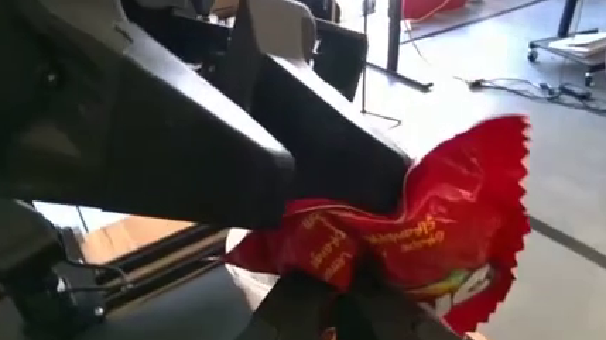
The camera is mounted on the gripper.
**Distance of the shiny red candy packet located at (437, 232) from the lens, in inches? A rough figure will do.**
roughly 4 inches

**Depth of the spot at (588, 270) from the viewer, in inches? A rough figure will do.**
roughly 69 inches

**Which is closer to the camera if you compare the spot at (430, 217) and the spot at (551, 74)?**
the spot at (430, 217)

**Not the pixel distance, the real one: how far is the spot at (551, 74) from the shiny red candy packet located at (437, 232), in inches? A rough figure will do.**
roughly 149 inches

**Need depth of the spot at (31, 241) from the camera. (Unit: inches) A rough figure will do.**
roughly 19 inches

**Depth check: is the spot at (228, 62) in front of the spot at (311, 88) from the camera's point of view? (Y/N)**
N

